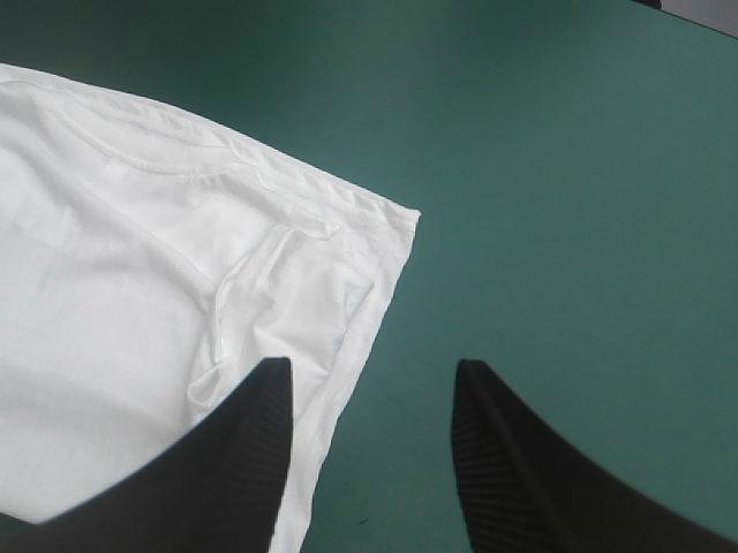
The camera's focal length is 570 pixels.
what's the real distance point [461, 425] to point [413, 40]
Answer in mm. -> 471 mm
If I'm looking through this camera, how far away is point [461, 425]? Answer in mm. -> 112 mm
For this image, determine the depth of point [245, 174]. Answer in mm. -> 451 mm
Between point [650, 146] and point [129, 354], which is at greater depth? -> Point [650, 146]
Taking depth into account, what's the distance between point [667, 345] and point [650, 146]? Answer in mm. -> 181 mm
